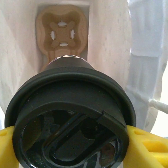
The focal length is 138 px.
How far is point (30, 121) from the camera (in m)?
0.071
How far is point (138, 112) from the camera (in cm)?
11.6
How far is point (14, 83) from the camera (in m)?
0.194
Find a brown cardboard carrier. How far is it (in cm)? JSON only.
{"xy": [61, 31], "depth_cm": 33.1}
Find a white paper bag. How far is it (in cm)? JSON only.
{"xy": [5, 59], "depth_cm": 16.8}
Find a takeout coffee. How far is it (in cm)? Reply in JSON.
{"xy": [72, 105], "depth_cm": 6.4}
